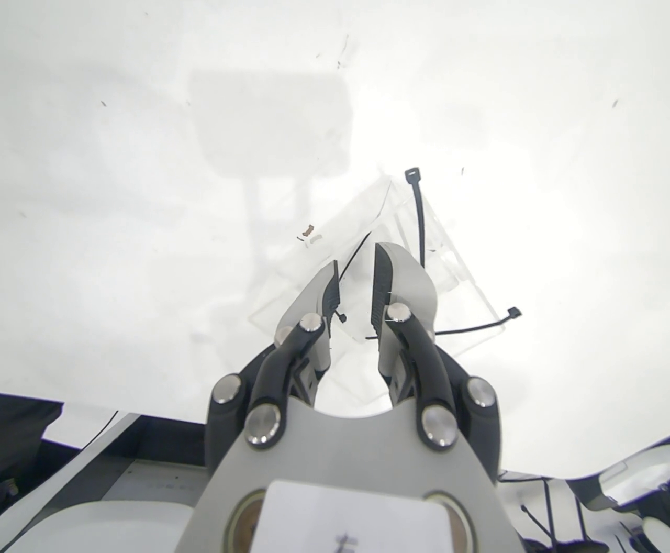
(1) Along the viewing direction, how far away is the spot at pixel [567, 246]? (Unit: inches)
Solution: It's 6 inches away.
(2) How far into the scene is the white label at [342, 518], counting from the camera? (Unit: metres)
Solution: Roughly 0.04 metres from the viewpoint.
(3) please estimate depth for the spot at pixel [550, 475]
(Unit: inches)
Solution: Looks like 13 inches.
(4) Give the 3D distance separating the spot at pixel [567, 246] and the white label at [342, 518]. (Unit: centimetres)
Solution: Close to 18 centimetres.
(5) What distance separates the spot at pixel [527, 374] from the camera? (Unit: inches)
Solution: Estimated at 8 inches.
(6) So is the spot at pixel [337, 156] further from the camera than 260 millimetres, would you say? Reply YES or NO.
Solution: NO
